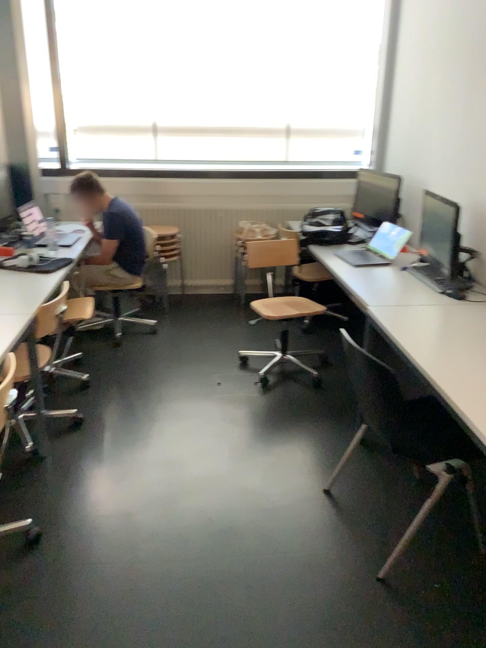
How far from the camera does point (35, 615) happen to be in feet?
5.88

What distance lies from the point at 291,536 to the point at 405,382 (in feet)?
3.63

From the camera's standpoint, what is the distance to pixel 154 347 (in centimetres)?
388

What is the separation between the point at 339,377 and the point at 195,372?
93cm

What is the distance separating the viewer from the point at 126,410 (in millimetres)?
3041

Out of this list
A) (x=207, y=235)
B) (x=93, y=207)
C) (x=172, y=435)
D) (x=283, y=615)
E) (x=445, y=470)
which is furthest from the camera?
(x=207, y=235)

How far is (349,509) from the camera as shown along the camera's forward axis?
229 centimetres

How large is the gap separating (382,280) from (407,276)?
0.20 m

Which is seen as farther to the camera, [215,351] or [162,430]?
[215,351]

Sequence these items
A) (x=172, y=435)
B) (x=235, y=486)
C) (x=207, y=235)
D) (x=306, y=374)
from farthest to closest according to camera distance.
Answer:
(x=207, y=235)
(x=306, y=374)
(x=172, y=435)
(x=235, y=486)

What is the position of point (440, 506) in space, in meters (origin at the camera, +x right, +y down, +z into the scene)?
(0.83, 0.79, 2.25)

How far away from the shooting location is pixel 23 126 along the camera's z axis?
4137 millimetres

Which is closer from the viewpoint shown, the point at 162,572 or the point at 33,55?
the point at 162,572

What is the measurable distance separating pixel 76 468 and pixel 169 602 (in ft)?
2.97

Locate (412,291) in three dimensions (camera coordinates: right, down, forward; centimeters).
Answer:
(89, -13, 281)

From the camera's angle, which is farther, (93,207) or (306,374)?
(93,207)

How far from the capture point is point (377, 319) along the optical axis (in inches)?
95.4

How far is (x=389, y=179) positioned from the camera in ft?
13.1

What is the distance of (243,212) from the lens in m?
4.78

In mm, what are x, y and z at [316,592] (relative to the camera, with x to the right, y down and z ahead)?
(262, 970, 1899)

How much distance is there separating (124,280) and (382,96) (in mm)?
2612

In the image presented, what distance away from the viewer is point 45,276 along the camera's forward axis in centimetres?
289

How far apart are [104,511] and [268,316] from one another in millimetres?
1505
